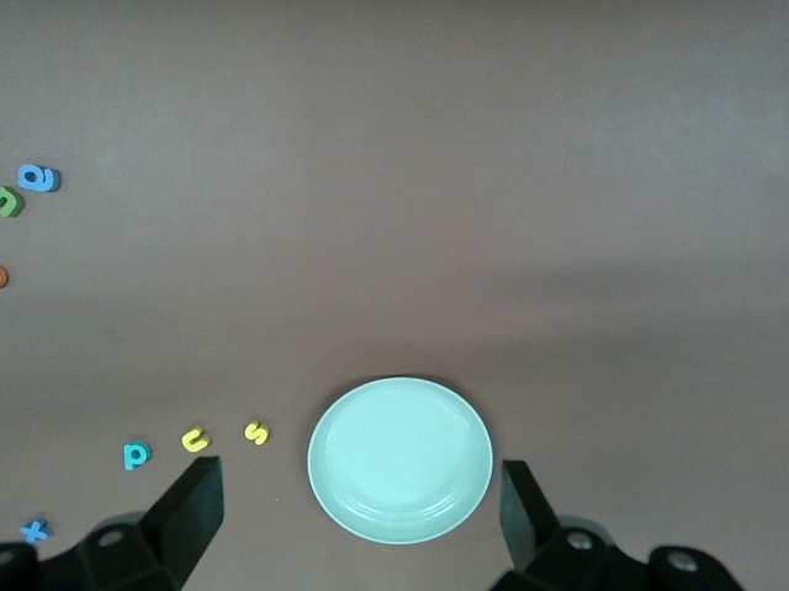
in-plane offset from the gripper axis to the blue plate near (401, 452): right by 2 cm / down by 15 cm
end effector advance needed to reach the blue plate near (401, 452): 35 cm
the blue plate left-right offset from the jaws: right by 2 cm
